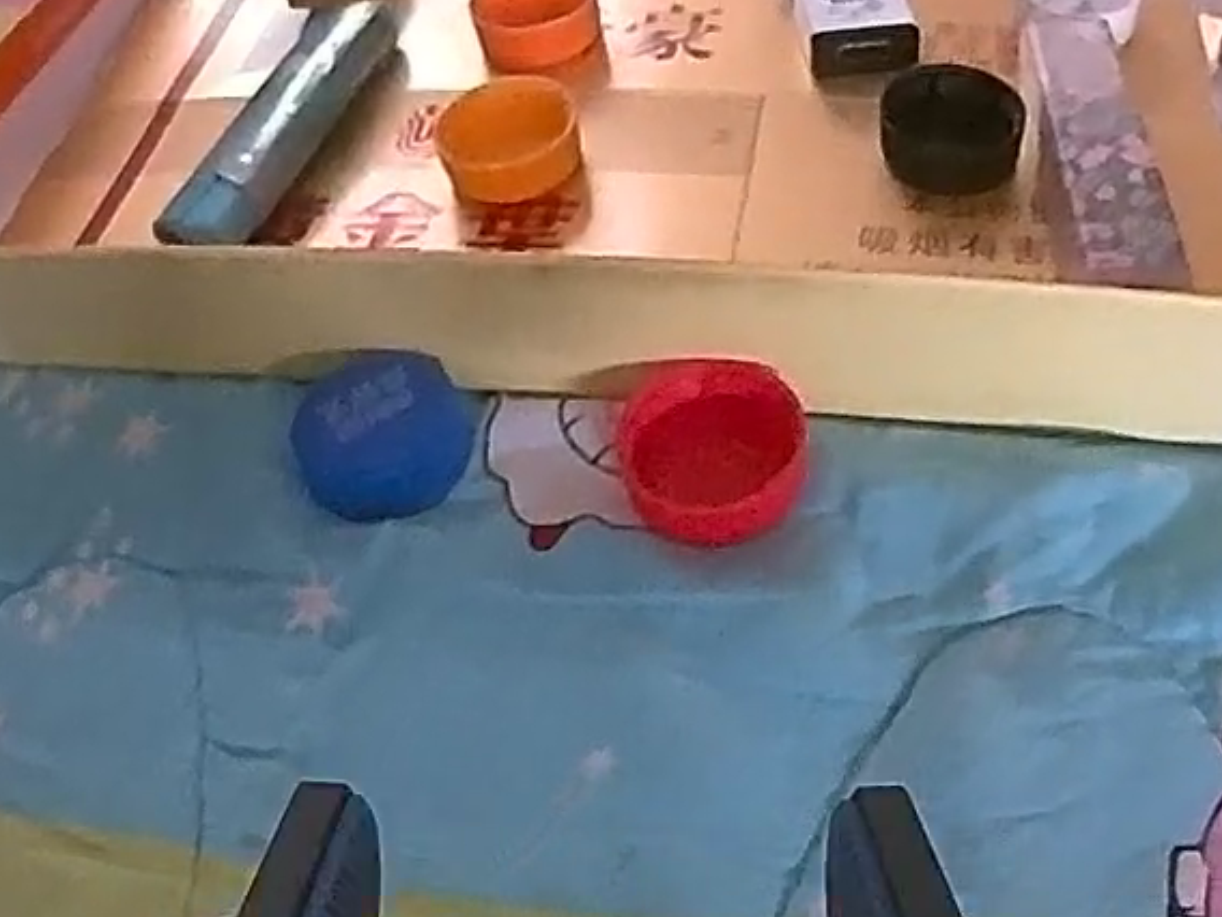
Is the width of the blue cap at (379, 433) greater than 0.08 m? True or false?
False.
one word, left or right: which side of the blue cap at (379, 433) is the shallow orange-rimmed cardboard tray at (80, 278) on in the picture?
Left.
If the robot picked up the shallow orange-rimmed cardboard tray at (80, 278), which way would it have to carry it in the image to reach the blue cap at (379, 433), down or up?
Down.
